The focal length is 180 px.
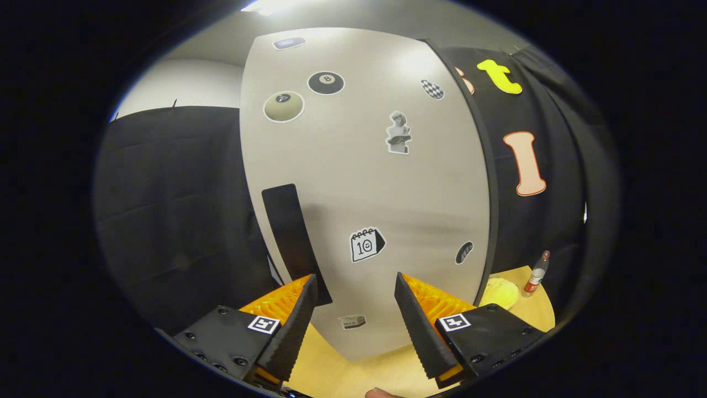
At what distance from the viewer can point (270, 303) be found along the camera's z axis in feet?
0.30

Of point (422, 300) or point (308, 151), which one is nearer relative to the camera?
point (422, 300)

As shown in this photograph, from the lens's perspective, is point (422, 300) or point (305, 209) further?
point (305, 209)

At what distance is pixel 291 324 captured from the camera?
7.1 cm

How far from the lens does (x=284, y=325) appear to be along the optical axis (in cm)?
6.9

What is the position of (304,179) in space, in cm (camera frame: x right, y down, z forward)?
(-4.7, -2.7, 15.3)

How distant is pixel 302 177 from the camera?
0.500 feet

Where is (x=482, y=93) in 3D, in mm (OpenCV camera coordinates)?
(504, -524, 454)

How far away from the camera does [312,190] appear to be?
157 millimetres

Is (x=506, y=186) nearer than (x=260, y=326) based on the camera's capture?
No

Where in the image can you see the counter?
(343, 365)

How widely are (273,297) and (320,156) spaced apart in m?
0.14

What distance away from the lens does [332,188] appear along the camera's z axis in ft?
0.54

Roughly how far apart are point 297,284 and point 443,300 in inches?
4.31

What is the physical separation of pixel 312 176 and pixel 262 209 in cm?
5.6

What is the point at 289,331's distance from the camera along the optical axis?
6.5 centimetres

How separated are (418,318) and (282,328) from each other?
76mm

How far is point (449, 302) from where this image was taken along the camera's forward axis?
0.09 meters
